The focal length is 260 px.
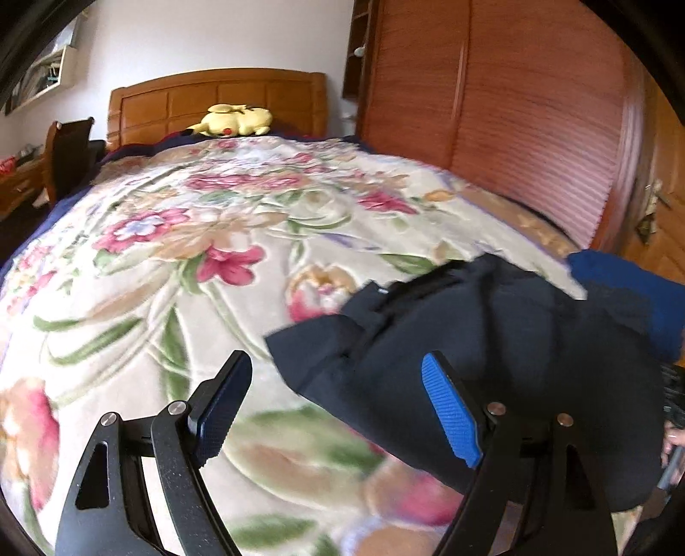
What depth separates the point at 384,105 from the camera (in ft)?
3.74

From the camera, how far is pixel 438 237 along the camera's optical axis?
1.433ft

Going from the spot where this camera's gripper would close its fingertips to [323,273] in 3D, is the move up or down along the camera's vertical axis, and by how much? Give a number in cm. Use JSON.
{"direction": "up", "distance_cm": 5.3}

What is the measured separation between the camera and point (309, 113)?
1420mm

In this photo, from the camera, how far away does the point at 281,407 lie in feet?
0.57

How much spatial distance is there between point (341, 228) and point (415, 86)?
1.03 m

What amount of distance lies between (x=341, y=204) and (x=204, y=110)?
129.1cm

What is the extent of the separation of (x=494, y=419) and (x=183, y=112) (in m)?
1.70

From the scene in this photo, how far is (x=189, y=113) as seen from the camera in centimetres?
108.4

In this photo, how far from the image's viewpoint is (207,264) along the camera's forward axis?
1.015 feet

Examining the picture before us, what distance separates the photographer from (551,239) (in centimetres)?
46.4

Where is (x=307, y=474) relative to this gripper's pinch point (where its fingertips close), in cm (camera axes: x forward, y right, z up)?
(0.5, -1.8, -8.3)

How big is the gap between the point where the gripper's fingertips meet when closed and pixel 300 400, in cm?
7.5

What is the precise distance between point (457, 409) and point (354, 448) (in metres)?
0.11

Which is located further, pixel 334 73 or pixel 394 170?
pixel 334 73

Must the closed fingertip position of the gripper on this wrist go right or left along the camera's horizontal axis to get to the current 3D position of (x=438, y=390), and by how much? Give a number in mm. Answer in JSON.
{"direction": "right", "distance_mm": 39}

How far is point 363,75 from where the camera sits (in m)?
1.14

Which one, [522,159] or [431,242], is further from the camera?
[522,159]

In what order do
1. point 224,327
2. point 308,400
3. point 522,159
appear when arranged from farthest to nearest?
1. point 522,159
2. point 224,327
3. point 308,400

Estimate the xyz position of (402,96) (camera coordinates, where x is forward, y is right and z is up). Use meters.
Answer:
(1.009, 0.326, 0.933)

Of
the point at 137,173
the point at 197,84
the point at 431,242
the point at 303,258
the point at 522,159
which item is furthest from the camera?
the point at 197,84

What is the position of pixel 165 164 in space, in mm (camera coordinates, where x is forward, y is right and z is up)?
(818, -685, 496)

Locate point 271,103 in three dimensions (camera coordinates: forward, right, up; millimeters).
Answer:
(1286, -391, 1119)

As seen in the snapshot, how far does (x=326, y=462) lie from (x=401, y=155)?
130.0 cm

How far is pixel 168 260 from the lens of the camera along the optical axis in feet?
1.01

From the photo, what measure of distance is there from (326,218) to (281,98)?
4.539ft
